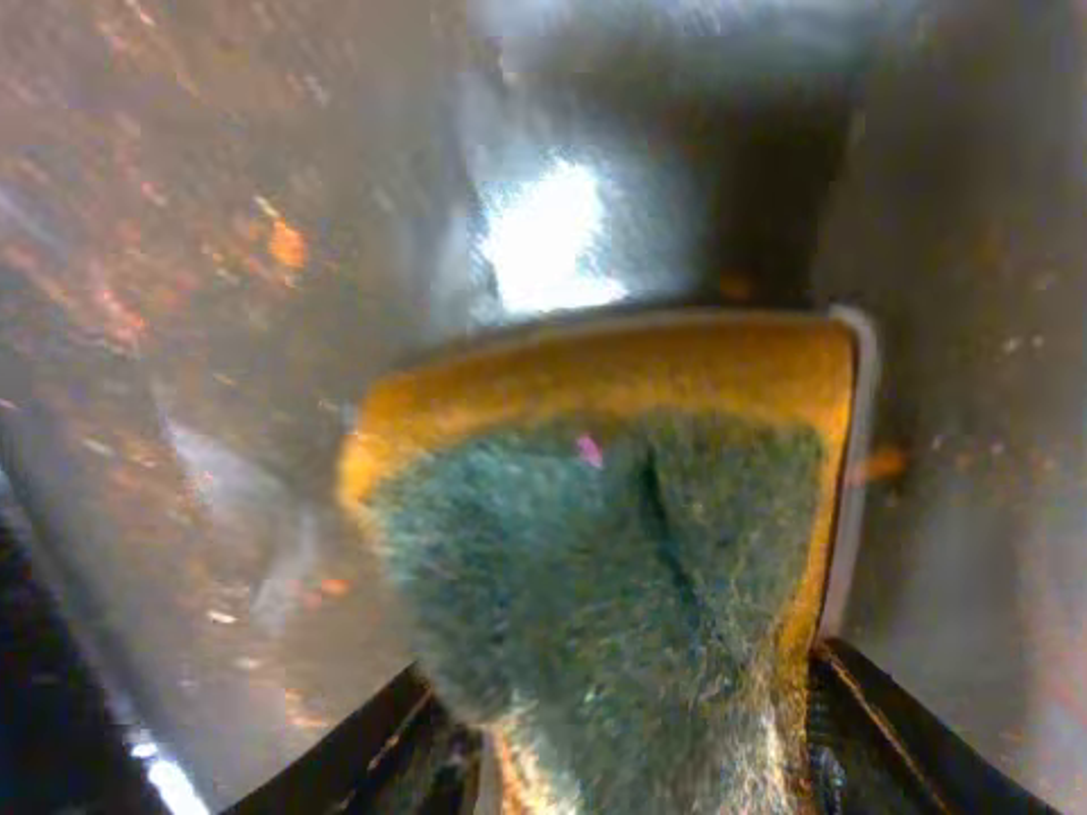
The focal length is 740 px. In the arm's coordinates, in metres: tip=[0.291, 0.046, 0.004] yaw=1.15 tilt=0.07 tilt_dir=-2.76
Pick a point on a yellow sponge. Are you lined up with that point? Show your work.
Yellow sponge: pixel (628, 521)
Spot straight below the gripper: (639, 674)
Gap right in the picture ≈ 0.000 m
Gap up in the picture ≈ 0.030 m
Picture right, in the arm's axes = (cos(yaw), sin(yaw)) = (cos(1.15), sin(1.15)) = (0.408, 0.913)
Picture up, in the arm's axes = (-sin(yaw), cos(yaw)) = (-0.913, 0.408)
Move = gap right × picture right + gap up × picture up = 0.000 × (0.408, 0.913) + 0.030 × (-0.913, 0.408) = (-0.027, 0.012) m
Goal = tip + move = (0.291, 0.046) + (-0.027, 0.012) = (0.264, 0.058) m
Distance to move = √((-0.027)² + 0.012²) = 0.030 m
Lined up (within 0.02 m)? 0.030 ≥ 0.02, so no
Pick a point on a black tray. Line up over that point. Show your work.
Black tray: pixel (1056, 340)
Spot straight below the gripper: (639, 674)
Gap right in the picture ≈ 0.049 m
Gap up in the picture ≈ 0.043 m
Picture right, in the arm's axes = (cos(yaw), sin(yaw)) = (cos(1.15), sin(1.15)) = (0.408, 0.913)
Picture up, in the arm's axes = (-sin(yaw), cos(yaw)) = (-0.913, 0.408)
Move = gap right × picture right + gap up × picture up = 0.049 × (0.408, 0.913) + 0.043 × (-0.913, 0.408) = (-0.019, 0.062) m
Goal = tip + move = (0.291, 0.046) + (-0.019, 0.062) = (0.272, 0.108) m
Distance to move = √((-0.019)² + 0.062²) = 0.065 m
Lined up before moving (within 0.02 m)? 0.065 ≥ 0.02, so no
